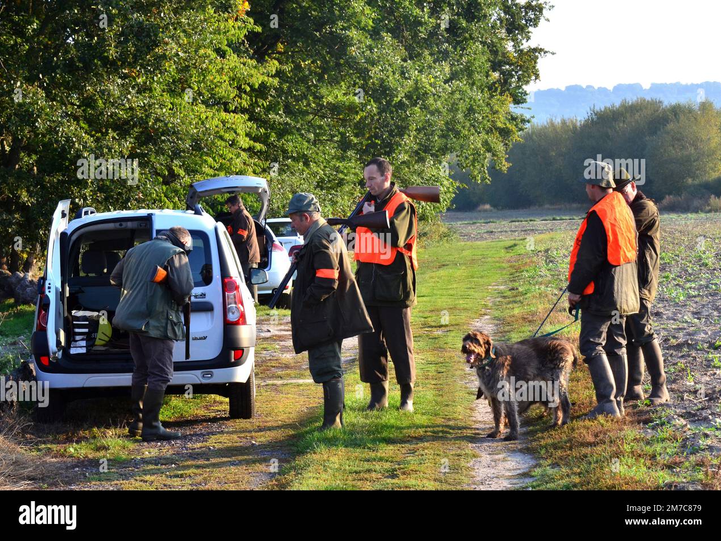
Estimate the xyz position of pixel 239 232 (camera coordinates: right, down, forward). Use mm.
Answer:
(-1802, -574, 12765)

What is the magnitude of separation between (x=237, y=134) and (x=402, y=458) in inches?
592

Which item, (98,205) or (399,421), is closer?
(399,421)

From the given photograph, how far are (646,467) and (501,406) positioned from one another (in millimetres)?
1605

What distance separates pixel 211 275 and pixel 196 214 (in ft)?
2.44

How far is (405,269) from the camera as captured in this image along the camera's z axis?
813 centimetres

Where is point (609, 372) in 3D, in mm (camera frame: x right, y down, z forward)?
(2169, 889, 7438)

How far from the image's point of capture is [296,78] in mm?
27328

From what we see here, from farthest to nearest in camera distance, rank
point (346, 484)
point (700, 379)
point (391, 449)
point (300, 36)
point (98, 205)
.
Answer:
point (300, 36) > point (98, 205) > point (700, 379) > point (391, 449) > point (346, 484)

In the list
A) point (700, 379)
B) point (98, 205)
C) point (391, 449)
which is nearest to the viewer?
point (391, 449)

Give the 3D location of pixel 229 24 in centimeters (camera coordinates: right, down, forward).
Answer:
(-299, -561, 1951)

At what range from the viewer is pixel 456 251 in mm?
37908

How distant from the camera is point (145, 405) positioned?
7.58m

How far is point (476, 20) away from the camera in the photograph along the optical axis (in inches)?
1538

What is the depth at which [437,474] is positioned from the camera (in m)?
6.30

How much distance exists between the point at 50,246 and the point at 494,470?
14.4 feet

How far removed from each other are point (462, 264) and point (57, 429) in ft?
75.8

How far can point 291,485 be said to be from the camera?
597cm

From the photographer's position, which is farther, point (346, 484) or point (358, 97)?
point (358, 97)

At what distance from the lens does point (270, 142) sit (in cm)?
2564

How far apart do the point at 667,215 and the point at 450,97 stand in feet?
130

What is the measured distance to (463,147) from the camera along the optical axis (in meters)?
38.4
